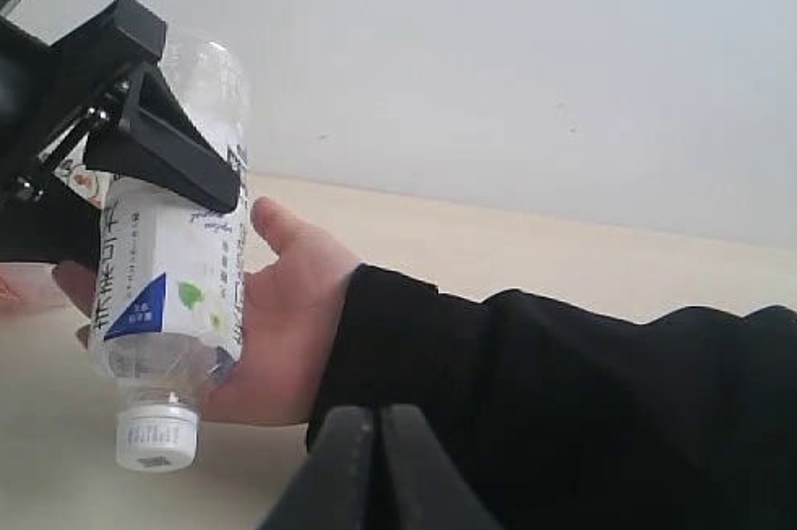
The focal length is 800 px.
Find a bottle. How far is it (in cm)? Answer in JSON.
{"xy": [166, 337], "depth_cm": 27.6}
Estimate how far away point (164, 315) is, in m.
0.28
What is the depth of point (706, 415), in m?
0.29
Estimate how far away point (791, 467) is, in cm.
28.0
